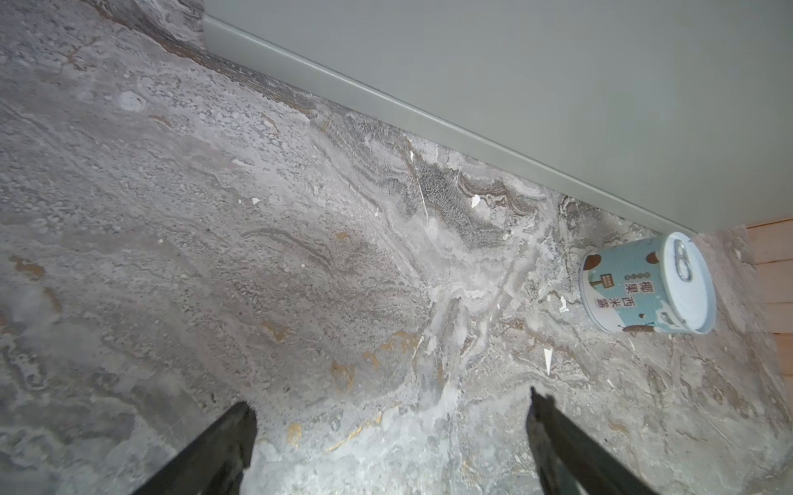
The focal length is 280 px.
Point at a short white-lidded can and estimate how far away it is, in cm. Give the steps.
Pixel: (645, 282)
Endpoints: (647, 239), (647, 331)
Size in the image = 331 − 239 = 92 px
True size ≈ 7.0 cm
Depth = focal length × true size ÷ size in the image = 280 × 7.0 ÷ 92 = 21.3 cm
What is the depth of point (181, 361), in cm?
12.6
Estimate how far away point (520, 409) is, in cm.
20.1
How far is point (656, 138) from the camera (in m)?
0.196
